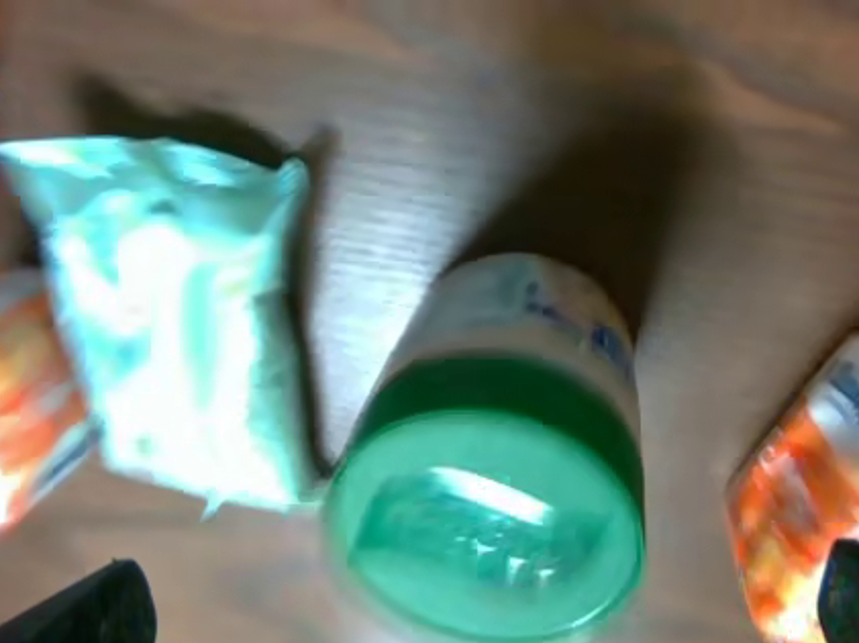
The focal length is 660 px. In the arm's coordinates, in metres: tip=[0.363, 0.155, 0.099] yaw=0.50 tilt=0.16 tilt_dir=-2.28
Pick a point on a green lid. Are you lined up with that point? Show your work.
Green lid: at (484, 513)
Going straight down, the gripper lands at: (502, 448)
Gap right in the picture ≈ -0.002 m
Gap up in the picture ≈ -0.015 m
Picture right, in the arm's axes = (cos(yaw), sin(yaw)) = (cos(0.50), sin(0.50)) = (0.878, 0.479)
Picture up, in the arm's axes = (-sin(yaw), cos(yaw)) = (-0.479, 0.878)
Move = gap right × picture right + gap up × picture up = -0.002 × (0.878, 0.479) + (-0.015) × (-0.479, 0.878) = (0.005, -0.014) m
Target = tip + move = (0.363, 0.155) + (0.005, -0.014) = (0.368, 0.141) m
Length of the move = √(0.005² + (-0.014)²) = 0.015 m
Lined up (within 0.02 m)? 0.015 < 0.02, so yes
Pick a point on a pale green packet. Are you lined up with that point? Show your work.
Pale green packet: at (162, 215)
Going straight down, the gripper lands at: (502, 448)
Gap right in the picture ≈ -0.101 m
Gap up in the picture ≈ 0.026 m
Picture right, in the arm's axes = (cos(yaw), sin(yaw)) = (cos(0.50), sin(0.50)) = (0.878, 0.479)
Picture up, in the arm's axes = (-sin(yaw), cos(yaw)) = (-0.479, 0.878)
Move = gap right × picture right + gap up × picture up = -0.101 × (0.878, 0.479) + 0.026 × (-0.479, 0.878) = (-0.101, -0.026) m
Target = tip + move = (0.363, 0.155) + (-0.101, -0.026) = (0.262, 0.129) m
Length of the move = √((-0.101)² + (-0.026)²) = 0.104 m
Lined up (within 0.02 m)? 0.104 ≥ 0.02, so no
